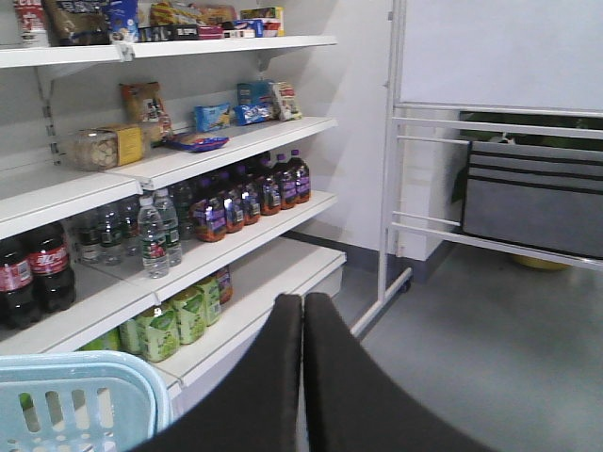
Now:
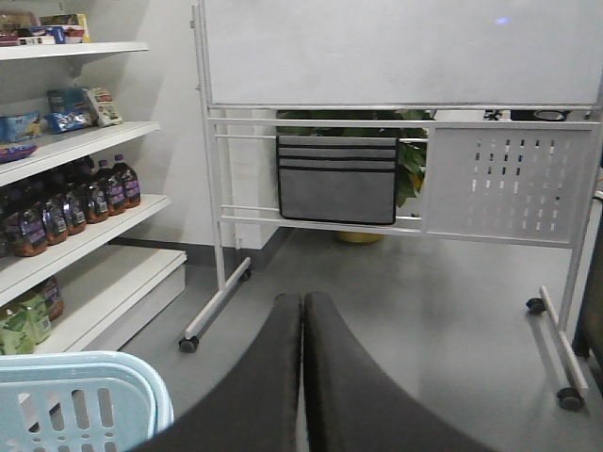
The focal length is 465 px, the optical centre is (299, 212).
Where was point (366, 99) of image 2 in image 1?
[596, 105]
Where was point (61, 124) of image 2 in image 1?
[247, 116]
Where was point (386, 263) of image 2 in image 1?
[575, 298]
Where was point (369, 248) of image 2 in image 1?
[552, 277]
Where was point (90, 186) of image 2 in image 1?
[267, 179]
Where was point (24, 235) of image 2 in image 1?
[207, 221]
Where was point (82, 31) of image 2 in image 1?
[278, 24]
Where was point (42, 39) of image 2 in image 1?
[244, 32]
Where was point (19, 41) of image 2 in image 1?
[223, 34]
